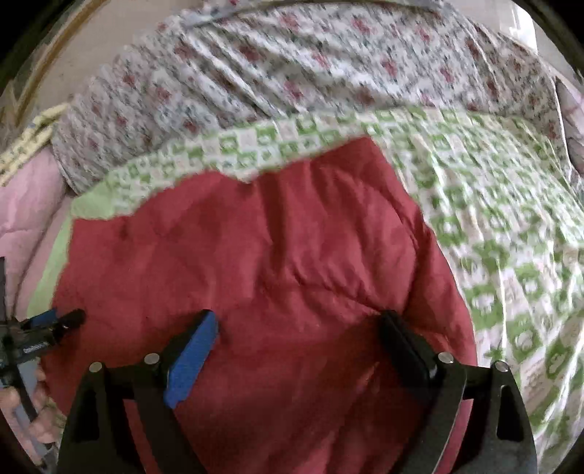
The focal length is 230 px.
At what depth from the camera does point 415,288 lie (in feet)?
0.376

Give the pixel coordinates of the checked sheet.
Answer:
(493, 219)

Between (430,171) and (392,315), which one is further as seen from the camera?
(430,171)

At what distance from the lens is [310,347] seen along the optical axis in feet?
0.340

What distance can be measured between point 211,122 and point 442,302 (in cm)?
46.5

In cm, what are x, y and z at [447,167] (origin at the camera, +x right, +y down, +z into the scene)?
(22.9, -12.0, 26.4)

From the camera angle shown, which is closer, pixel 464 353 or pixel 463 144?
pixel 464 353

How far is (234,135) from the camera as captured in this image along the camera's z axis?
388 millimetres

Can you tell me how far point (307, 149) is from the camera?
35.8cm

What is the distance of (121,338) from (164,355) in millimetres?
66

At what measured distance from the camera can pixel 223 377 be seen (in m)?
0.092

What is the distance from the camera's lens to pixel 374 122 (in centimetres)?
34.8

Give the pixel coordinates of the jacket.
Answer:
(236,255)

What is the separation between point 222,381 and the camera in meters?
0.090

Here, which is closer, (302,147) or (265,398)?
(265,398)

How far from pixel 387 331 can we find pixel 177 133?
49.7 centimetres

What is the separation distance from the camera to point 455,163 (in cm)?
26.4

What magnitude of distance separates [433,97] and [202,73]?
474 millimetres

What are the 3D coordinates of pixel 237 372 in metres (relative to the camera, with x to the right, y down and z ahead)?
(-0.028, 0.061, 0.094)
